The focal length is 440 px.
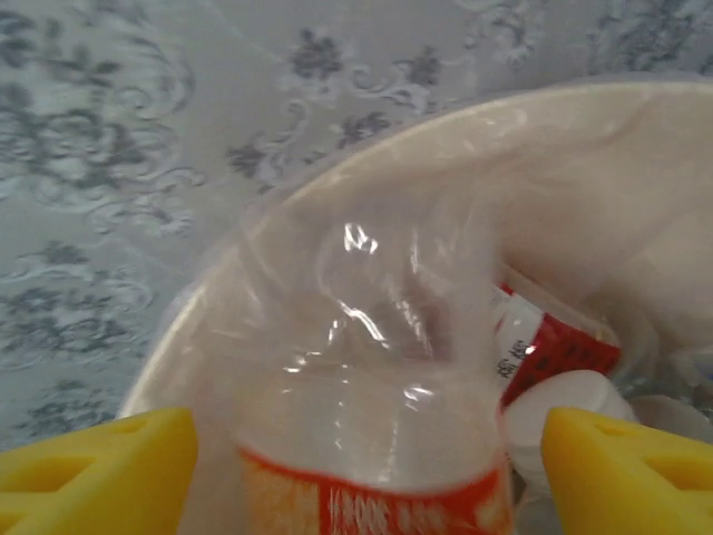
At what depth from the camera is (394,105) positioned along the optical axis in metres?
0.128

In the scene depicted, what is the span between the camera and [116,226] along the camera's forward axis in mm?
124

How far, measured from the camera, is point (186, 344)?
0.129 m

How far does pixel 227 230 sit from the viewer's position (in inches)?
5.63

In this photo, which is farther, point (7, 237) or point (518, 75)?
point (518, 75)

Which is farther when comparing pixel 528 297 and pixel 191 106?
pixel 528 297

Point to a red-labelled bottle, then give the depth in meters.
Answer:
(552, 351), 0.156 meters

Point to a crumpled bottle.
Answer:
[368,368]

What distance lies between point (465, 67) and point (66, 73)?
0.099m

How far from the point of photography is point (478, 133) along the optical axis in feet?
0.443

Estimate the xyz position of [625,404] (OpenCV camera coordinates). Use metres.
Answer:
(0.083, 0.043, 0.136)

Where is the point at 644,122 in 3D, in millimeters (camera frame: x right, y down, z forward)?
(84, -43, 129)

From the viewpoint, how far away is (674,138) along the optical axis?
0.130 m

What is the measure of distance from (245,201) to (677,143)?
13.3 centimetres

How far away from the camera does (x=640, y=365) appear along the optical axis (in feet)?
0.638

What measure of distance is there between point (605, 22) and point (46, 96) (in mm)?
152

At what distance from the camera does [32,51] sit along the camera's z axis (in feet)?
0.268

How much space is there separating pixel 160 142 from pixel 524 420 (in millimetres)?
141

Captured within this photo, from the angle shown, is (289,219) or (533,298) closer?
(289,219)
